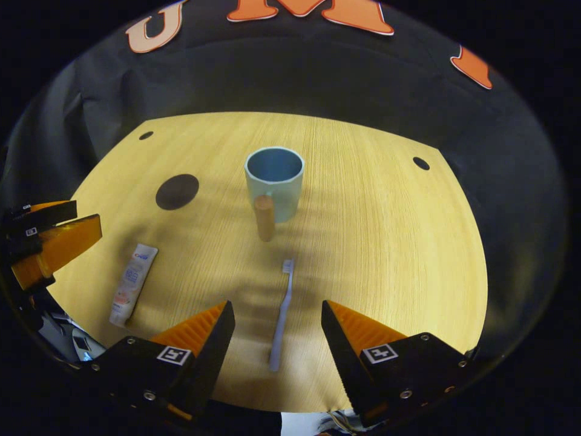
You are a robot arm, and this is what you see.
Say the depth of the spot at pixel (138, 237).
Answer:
25.3 cm
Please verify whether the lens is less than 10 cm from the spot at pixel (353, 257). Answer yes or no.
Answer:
No
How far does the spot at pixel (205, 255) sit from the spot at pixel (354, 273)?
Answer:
20.9 cm
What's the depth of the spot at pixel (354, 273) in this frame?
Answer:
24.7 cm
